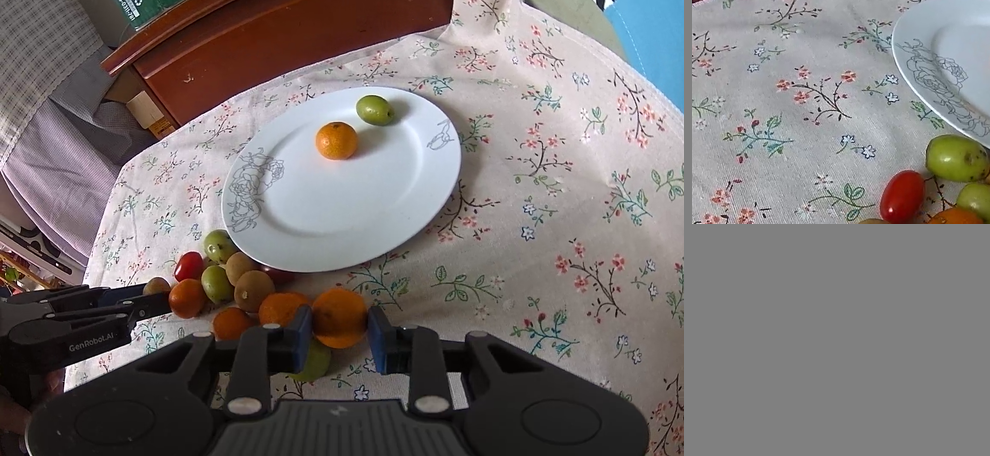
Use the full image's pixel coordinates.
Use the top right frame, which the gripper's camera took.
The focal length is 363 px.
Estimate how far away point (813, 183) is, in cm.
20.2
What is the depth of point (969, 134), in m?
0.207
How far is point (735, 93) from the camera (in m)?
0.236
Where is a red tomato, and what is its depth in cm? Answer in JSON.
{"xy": [902, 196], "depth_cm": 18.3}
